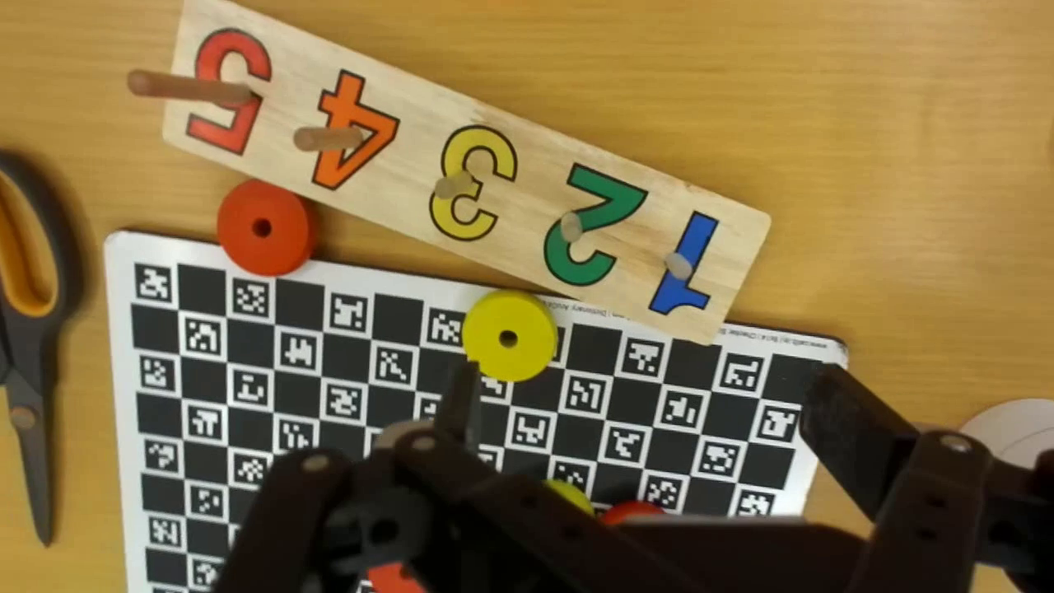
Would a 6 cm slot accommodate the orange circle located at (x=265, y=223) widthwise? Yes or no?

yes

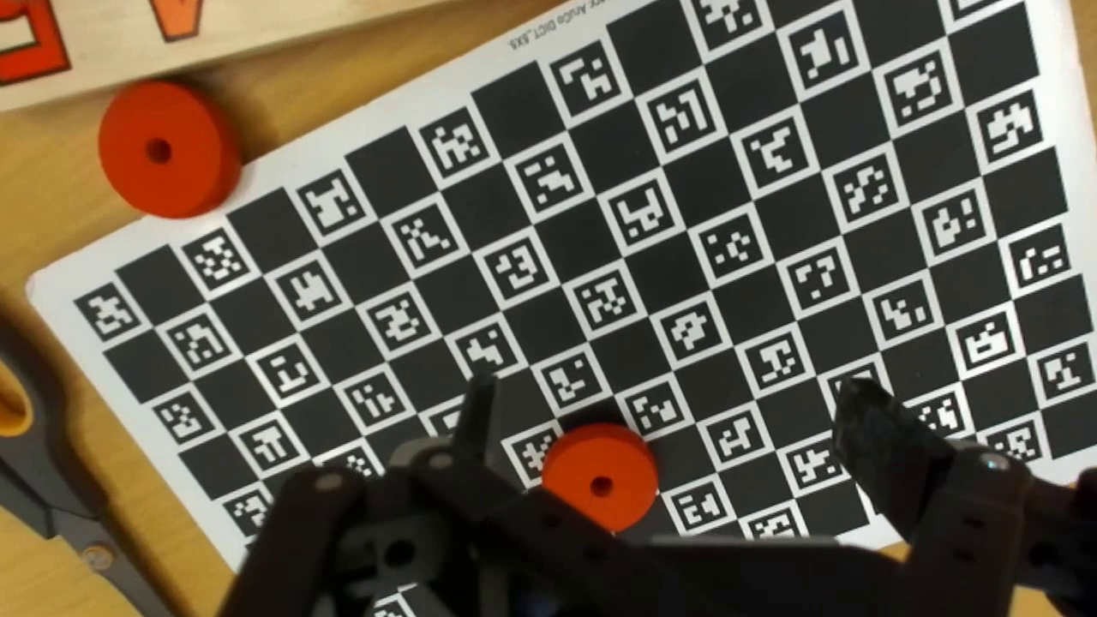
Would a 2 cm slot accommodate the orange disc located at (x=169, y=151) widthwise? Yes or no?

no

